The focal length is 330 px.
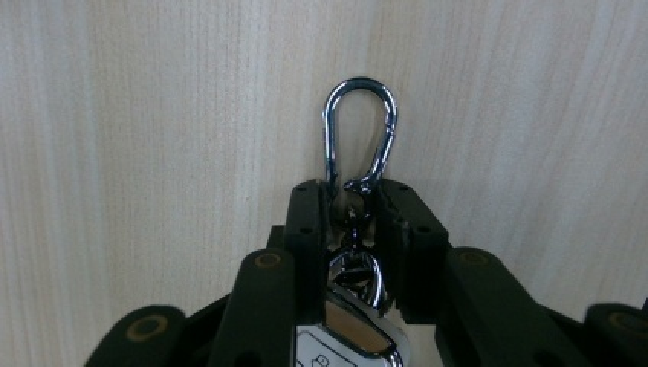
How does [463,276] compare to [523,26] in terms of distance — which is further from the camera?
[523,26]

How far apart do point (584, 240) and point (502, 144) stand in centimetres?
4.5

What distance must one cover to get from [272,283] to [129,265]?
3.24 inches

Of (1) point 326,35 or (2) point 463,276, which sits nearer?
(2) point 463,276

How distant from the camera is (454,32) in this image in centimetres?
9.2

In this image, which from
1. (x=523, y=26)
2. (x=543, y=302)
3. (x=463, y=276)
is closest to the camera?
(x=463, y=276)

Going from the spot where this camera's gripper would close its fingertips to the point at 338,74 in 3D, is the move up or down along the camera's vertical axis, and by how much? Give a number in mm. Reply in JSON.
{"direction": "up", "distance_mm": 39}

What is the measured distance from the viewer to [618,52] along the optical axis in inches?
3.64

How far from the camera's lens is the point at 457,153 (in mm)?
102

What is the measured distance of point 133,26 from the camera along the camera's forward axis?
94 millimetres

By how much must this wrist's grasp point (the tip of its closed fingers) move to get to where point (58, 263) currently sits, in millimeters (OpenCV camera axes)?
(-105, 21, 4)

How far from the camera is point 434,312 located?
72mm

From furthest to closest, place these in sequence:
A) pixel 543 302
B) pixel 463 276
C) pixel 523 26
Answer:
pixel 543 302 → pixel 523 26 → pixel 463 276

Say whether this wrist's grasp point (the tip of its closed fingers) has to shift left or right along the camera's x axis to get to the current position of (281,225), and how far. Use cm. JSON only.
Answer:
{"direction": "left", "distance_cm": 2.3}

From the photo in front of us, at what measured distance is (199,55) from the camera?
96 millimetres

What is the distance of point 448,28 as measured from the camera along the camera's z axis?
0.301 ft

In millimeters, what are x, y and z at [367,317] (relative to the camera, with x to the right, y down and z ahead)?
(10, 32, 80)

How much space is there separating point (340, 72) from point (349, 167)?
0.028 metres

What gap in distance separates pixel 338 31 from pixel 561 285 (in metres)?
0.112

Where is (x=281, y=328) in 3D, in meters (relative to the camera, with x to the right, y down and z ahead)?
(-0.007, 0.023, 0.052)

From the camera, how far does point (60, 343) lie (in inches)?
5.05

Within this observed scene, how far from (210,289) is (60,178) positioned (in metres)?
0.062

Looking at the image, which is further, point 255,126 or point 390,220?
point 255,126

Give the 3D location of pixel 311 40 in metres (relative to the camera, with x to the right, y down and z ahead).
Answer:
(-0.004, -0.041, 0.094)

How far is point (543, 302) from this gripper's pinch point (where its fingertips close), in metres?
0.076

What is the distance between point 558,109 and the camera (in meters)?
0.097

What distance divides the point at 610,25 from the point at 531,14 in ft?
0.072
